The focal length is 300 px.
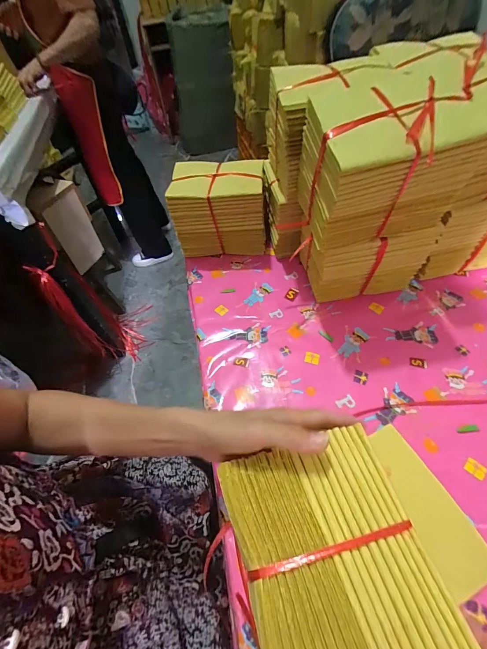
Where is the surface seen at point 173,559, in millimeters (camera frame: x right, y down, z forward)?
(-104, 350, 443)

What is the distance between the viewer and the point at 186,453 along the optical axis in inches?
11.30

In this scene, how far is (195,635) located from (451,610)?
379mm

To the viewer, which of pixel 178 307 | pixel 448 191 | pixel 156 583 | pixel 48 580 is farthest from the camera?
pixel 178 307

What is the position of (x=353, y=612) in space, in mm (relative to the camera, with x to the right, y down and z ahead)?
(73, 191, 198)

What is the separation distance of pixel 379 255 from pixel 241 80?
1.718 meters

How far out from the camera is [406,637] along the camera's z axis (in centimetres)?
19.1

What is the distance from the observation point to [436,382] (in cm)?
41.3

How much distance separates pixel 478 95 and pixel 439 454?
0.412 metres

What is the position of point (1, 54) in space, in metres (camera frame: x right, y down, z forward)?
(-1.002, -1.121, 1.236)

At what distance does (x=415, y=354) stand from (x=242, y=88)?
73.78 inches

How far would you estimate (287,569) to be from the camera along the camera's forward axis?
21.2 cm

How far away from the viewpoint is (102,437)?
12.00 inches

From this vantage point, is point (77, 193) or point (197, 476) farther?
point (77, 193)

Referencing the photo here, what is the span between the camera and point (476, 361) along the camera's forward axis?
0.426m

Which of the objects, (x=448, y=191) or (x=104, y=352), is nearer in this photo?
(x=448, y=191)

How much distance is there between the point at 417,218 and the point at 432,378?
21.9 cm

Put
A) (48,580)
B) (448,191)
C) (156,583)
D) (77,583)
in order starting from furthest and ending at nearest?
(156,583), (448,191), (77,583), (48,580)

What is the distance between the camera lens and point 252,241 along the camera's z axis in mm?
558

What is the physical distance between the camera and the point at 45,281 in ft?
3.102

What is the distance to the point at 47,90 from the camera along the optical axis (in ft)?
4.377

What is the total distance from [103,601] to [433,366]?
19.63 inches
